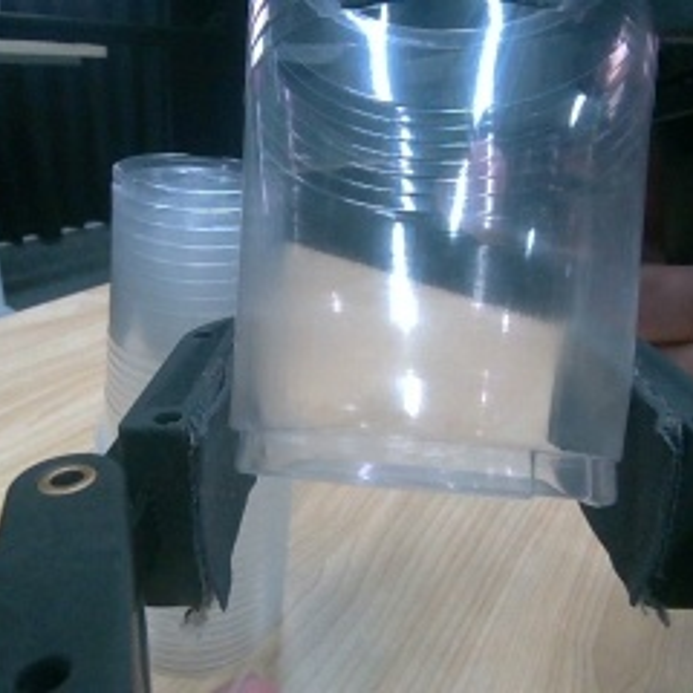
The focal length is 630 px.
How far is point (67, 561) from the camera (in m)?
0.058
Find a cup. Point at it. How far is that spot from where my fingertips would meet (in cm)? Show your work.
Where the fingertips would meet: at (406, 383), depth ~ 11.2 cm
Cup: at (449, 114), depth ~ 7.1 cm
Ahead = object depth - fingertip depth = 7.1 - 11.2 = -4.1 cm
Right of the fingertips ~ 0.1 cm
Down from the fingertips ~ -3.3 cm
Distance = sqrt(ahead**2 + right**2 + down**2) = sqrt((-4.1)**2 + 0.1**2 + (-3.3)**2) = 5.3 cm
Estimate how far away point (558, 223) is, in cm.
7.2
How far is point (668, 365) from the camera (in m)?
0.089
